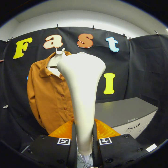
Prompt: In this image, which is closer: the white garment steamer at pixel (x=82, y=93) or the orange-brown shirt at pixel (x=49, y=98)?
Response: Looks like the white garment steamer.

Prompt: What's the depth of the handled drawer at pixel (x=136, y=127) in this frame, in cm?
Response: Roughly 33.2 centimeters.

Prompt: Please tell me the depth of the grey desk at pixel (x=125, y=112) as seen from the camera. (in cm)
Response: 40.8 centimeters.

Prompt: Which is further into the scene, point (x=97, y=133) or point (x=125, y=89)?
Response: Point (x=125, y=89), it's more distant.

Prompt: Seen from the camera, which is farther off, point (x=45, y=52) or point (x=84, y=70)?
Response: Farther: point (x=45, y=52)

Prompt: What's the spatial distance between the white garment steamer at pixel (x=82, y=93) and the handled drawer at pixel (x=136, y=127), in cm?
Response: Roughly 51.4 centimeters.

Prompt: Can you tell how far point (x=30, y=97) is from the camera, in cm?
Response: The camera is 37.0 centimeters from point (x=30, y=97).

Prompt: Could you work out the distance between the orange-brown shirt at pixel (x=49, y=98) and the grey desk at pixel (x=125, y=112), in cm?
Response: It comes to 47.9 centimeters.

